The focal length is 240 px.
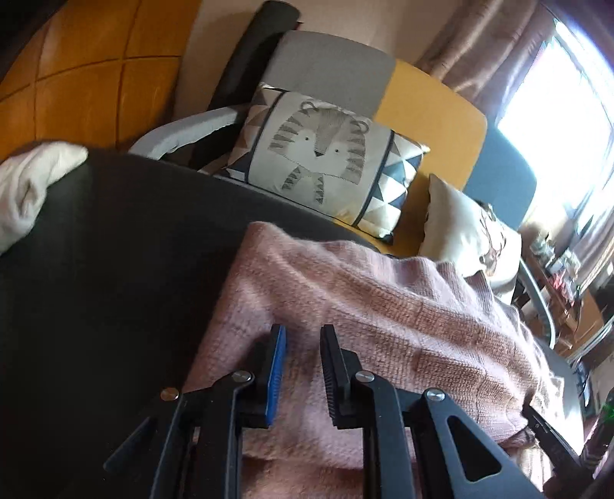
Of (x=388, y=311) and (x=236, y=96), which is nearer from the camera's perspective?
(x=388, y=311)

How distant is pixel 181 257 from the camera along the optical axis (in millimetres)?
151

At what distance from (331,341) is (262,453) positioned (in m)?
0.061

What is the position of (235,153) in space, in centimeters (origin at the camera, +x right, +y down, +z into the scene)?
(-17.1, -29.5, 53.9)

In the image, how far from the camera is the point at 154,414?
5.5cm

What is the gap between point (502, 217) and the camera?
69.4 centimetres

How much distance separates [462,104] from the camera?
0.525 meters

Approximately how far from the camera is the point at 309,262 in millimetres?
156

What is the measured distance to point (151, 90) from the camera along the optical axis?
0.652 m

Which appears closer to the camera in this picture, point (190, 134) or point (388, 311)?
point (388, 311)

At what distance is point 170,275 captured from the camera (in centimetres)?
14.0

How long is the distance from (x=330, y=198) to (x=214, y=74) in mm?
604

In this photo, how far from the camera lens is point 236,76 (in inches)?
21.26

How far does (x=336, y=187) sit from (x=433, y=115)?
0.434 meters

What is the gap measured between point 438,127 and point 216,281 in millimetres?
791

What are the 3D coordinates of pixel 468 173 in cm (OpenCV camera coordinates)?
(57.5, -33.3, 62.5)

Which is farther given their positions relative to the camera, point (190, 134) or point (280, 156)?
point (280, 156)
